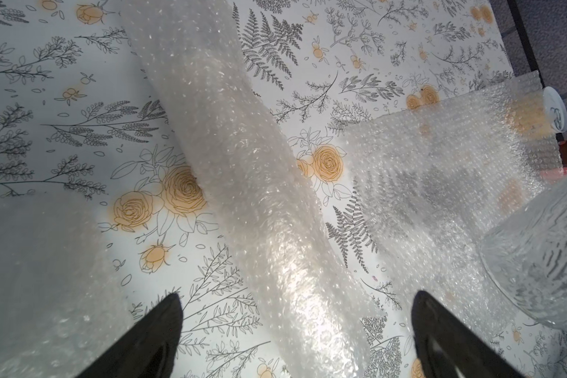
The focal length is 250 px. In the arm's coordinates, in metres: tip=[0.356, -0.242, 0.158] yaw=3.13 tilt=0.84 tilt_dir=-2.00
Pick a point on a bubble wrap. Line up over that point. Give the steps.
Bubble wrap: pixel (313, 304)
Going straight down, the gripper lands at: (228, 267)
Error right in the image ≈ 0.048 m
Error up in the image ≈ -0.018 m
Image right, in the arm's axes = (cos(yaw), sin(yaw)) = (cos(3.13), sin(3.13)) = (-1.000, 0.012)
Image up, in the arm's axes = (-sin(yaw), cos(yaw)) = (-0.012, -1.000)
Move = error right × image right + error up × image up = 0.048 × (-1.000, 0.012) + (-0.018) × (-0.012, -1.000) = (-0.048, 0.019) m
New position = tip + move = (0.356, -0.242) + (-0.048, 0.019) = (0.308, -0.223) m
Length of the move = √((-0.048)² + 0.019²) = 0.052 m
Lined up before moving (within 0.02 m)? 0.052 ≥ 0.02, so no
